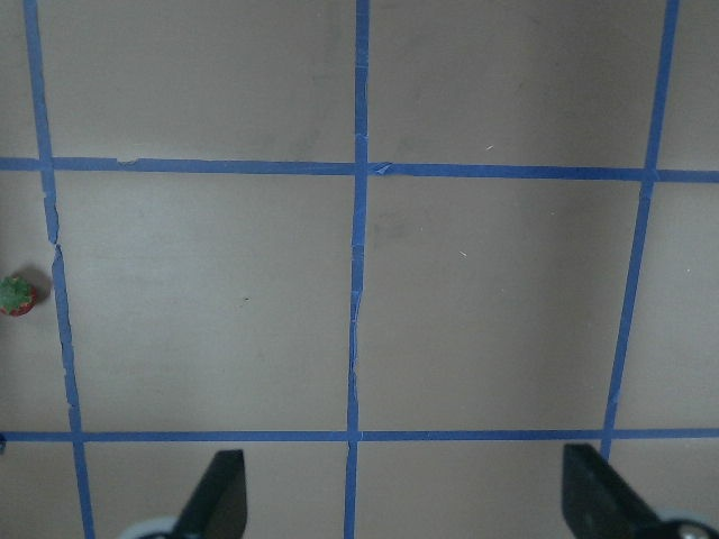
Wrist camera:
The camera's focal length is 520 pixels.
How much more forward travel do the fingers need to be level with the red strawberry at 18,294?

23.7 centimeters

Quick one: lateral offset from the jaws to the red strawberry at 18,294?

27.6 centimeters to the left

